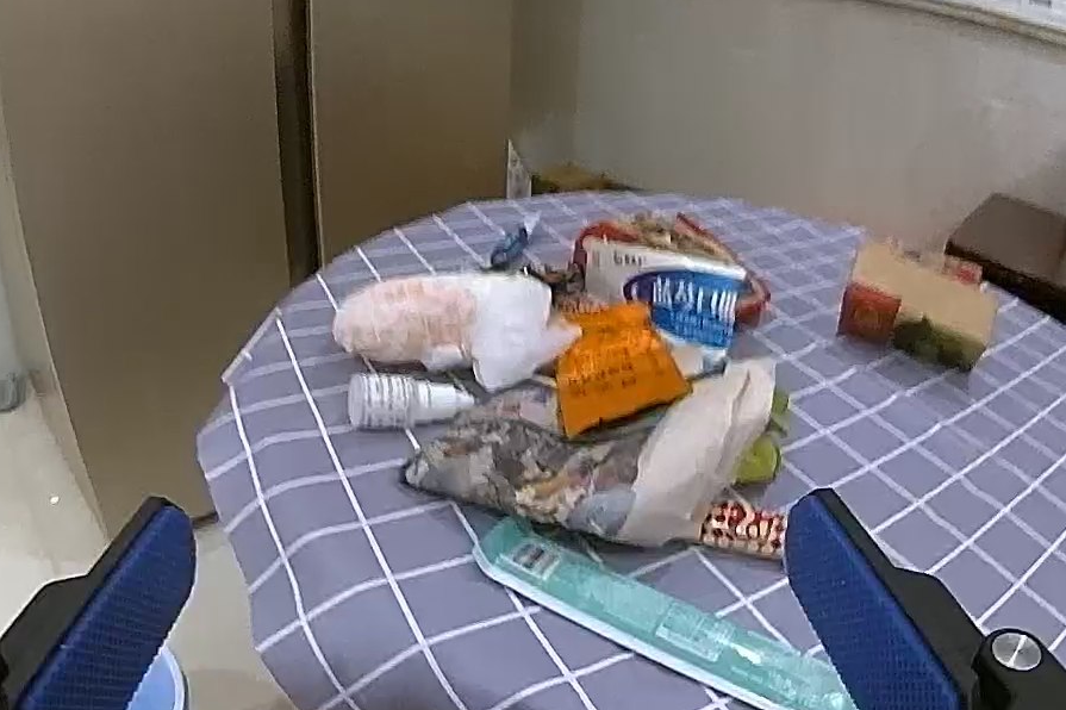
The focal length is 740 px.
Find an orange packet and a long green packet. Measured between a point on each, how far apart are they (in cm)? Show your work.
Orange packet: pixel (619, 372), depth ≈ 34.4 cm
Long green packet: pixel (653, 626), depth ≈ 23.2 cm
Difference across the image ≈ 7.8 cm
Depth difference = 34.4 − 23.2 = 11.2 cm
Distance = √(difference across the image² + depth difference²) = √(7.8² + 11.2²) = 13.6 cm
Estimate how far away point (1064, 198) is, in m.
0.956
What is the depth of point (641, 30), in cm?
153.0
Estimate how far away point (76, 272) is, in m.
0.900
